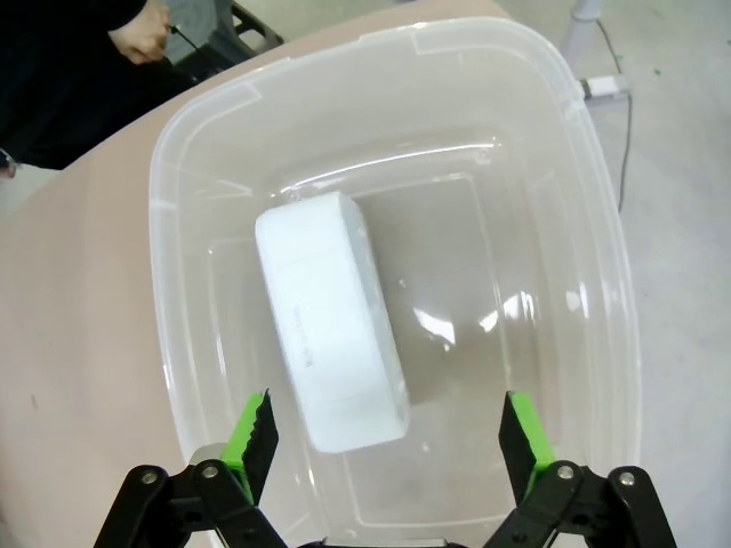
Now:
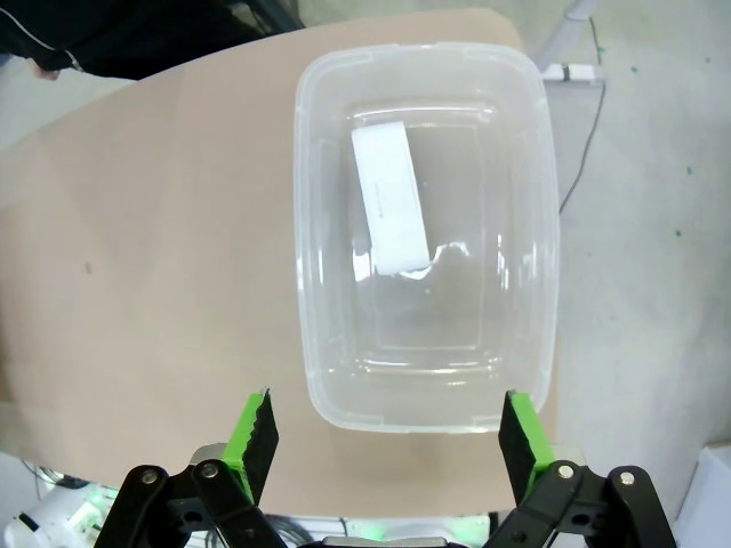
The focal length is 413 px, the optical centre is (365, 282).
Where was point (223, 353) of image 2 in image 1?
hidden
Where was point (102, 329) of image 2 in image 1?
[57, 469]
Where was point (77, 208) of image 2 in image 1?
[15, 332]
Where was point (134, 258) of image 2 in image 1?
[68, 396]
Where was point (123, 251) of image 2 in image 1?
[58, 387]
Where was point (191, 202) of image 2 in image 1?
[109, 331]
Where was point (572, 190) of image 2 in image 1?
hidden
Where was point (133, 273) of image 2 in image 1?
[70, 413]
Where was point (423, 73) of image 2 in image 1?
[361, 101]
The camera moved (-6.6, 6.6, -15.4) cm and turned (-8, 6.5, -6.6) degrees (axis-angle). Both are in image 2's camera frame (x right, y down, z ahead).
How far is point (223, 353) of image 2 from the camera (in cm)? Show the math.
Match in image 1: hidden, so can't triangulate
Depth by eye ≈ 47.1 cm
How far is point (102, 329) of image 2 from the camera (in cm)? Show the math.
Match in image 1: (57, 469)
Lens distortion: too large to triangulate
Depth by eye ≈ 49.8 cm
